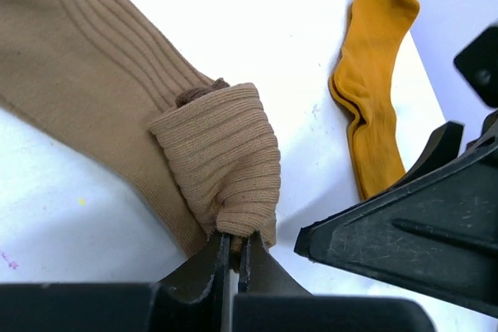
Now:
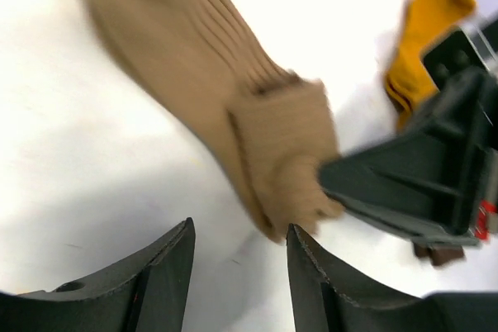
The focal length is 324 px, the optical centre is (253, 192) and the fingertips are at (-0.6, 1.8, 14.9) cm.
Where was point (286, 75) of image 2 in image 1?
[213, 83]
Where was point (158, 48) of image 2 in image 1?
[34, 65]
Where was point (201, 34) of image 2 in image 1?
[93, 43]
